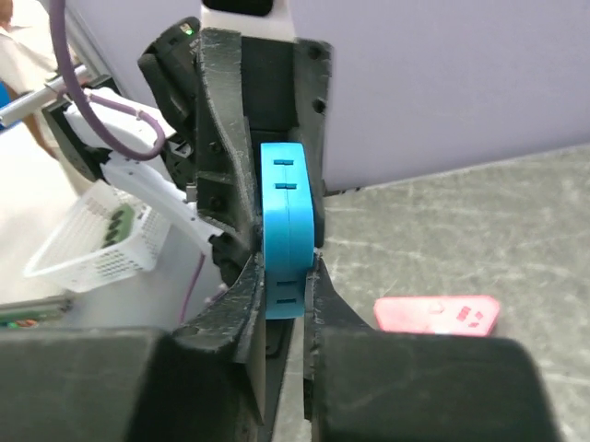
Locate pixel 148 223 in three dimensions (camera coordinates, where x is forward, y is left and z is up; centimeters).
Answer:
(71.8, 30.3, -0.8)

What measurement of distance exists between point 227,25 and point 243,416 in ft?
0.613

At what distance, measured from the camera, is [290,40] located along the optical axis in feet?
0.668

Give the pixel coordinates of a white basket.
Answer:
[92, 249]

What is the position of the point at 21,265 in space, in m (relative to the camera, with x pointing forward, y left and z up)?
(0.969, 0.757, -0.126)

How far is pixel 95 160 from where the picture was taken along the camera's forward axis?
0.476 metres

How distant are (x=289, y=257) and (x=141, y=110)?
0.354 meters

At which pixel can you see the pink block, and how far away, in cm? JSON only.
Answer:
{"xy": [436, 317], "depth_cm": 40.1}

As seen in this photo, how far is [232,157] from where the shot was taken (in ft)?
0.526

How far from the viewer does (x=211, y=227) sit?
18.66 inches

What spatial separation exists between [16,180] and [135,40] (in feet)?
3.760

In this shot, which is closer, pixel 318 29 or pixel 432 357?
pixel 432 357

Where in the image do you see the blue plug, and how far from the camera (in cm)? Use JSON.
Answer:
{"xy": [288, 213], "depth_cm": 11.9}

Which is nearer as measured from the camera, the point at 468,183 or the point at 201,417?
the point at 201,417

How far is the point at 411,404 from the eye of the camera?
0.030 m

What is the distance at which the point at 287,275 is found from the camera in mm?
126

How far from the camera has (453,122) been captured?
634mm

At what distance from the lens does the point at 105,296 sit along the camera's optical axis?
2.352 feet

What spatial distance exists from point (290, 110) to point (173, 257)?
0.607 metres

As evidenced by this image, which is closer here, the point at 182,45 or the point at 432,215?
the point at 182,45
